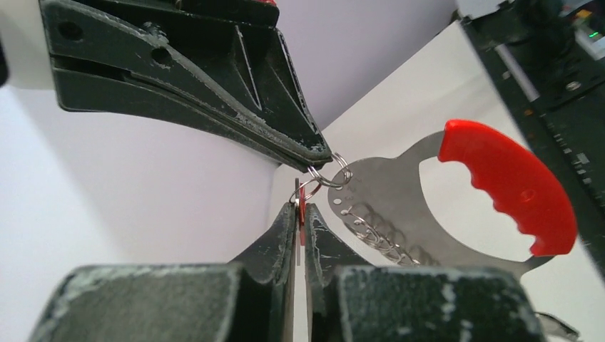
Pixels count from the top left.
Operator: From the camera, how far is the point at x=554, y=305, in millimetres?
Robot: Maybe 334 mm.
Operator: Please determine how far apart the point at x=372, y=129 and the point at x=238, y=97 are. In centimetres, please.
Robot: It's about 63.0 cm.
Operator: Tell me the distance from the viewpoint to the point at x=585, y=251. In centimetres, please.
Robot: Depth: 33.3 cm.
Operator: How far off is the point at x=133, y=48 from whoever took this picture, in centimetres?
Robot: It's 12.3 cm away.
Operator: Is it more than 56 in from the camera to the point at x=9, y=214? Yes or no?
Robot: no
